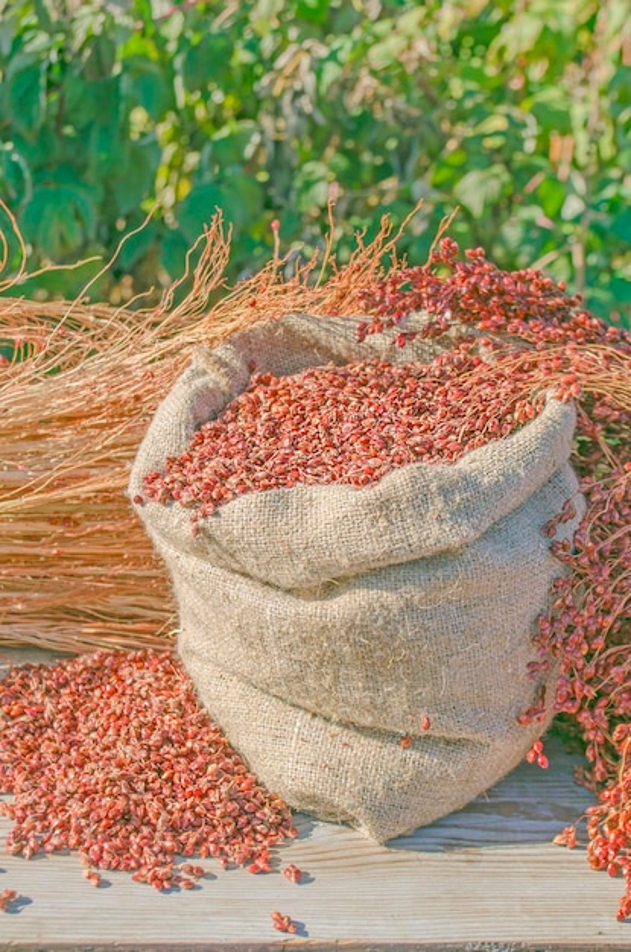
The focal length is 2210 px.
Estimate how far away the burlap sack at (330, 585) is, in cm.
120.1
